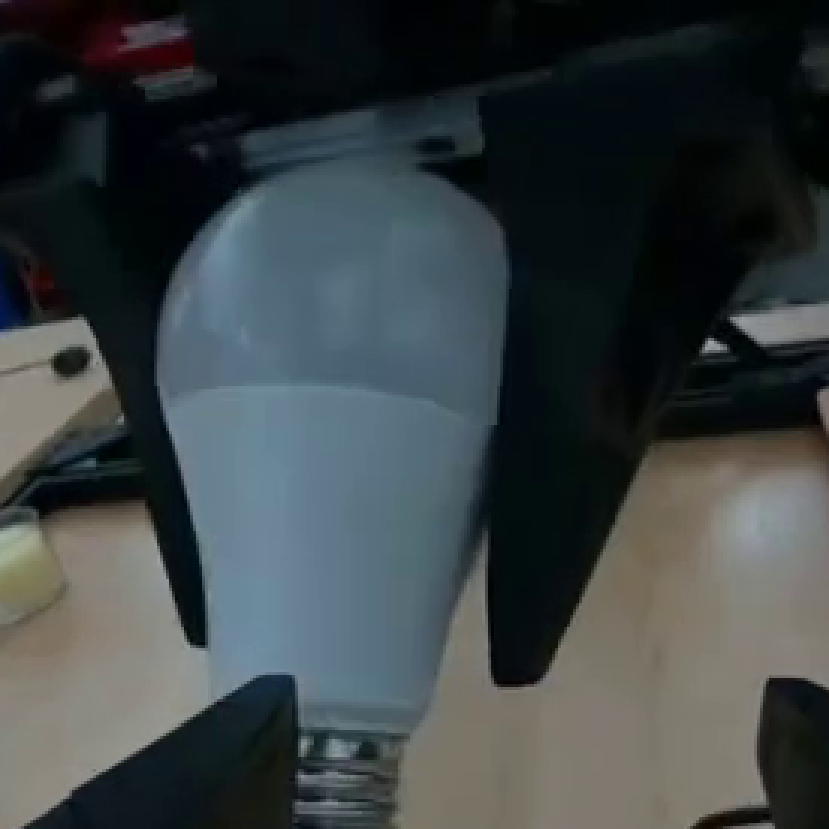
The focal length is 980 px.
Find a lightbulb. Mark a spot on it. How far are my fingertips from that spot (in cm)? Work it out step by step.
Where the fingertips would meet: at (531, 719), depth ≈ 11.0 cm
Lightbulb: at (330, 453), depth ≈ 13.1 cm
Forward = object depth - fingertip depth = 13.1 - 11.0 = 2.1 cm
Right of the fingertips ≈ -2.5 cm
Down from the fingertips ≈ -3.2 cm
Total distance = √(forward² + right² + down²) = √(2.1² + (-2.5)² + (-3.2)²) = 4.6 cm
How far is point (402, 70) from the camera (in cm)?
14.6
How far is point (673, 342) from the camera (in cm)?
14.9
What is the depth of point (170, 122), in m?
0.17
